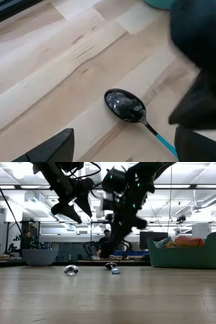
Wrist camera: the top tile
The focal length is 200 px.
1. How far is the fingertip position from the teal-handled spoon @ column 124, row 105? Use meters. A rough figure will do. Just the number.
0.17
